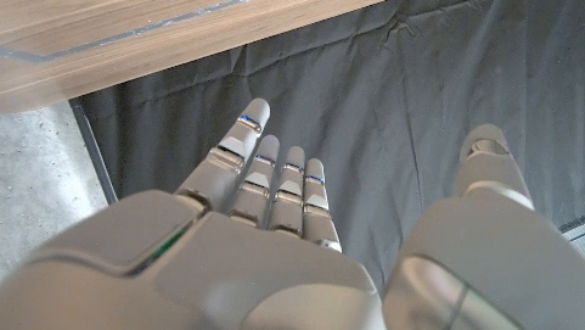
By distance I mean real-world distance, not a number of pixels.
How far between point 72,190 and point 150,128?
0.223 m

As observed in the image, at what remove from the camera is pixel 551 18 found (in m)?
0.707

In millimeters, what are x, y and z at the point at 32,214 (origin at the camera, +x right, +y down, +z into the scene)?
(-490, 88, 566)

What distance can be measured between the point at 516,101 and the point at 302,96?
2.123 feet

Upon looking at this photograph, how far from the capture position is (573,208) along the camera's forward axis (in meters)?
0.854

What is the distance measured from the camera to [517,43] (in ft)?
2.325

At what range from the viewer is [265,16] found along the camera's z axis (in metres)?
0.477

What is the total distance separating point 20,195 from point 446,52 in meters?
0.987

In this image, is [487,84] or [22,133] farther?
[487,84]

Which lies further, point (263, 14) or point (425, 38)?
point (425, 38)

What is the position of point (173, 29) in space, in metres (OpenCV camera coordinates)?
(-0.169, -0.179, 0.408)

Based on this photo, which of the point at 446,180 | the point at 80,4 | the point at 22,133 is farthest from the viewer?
the point at 446,180

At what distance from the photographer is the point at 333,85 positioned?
674mm

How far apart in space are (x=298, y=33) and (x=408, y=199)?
515 millimetres

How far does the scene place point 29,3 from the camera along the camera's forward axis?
248 millimetres

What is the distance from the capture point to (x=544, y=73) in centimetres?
73.8

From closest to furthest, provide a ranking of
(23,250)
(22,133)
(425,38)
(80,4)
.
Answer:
(80,4) < (23,250) < (22,133) < (425,38)

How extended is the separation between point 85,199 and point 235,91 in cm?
43.2

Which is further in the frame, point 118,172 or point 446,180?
point 446,180

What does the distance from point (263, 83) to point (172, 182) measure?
0.310 meters

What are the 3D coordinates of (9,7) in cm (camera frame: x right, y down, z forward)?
(-23.0, -11.9, 24.7)

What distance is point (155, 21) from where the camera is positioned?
14.14 inches

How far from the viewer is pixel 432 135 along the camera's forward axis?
2.406 ft
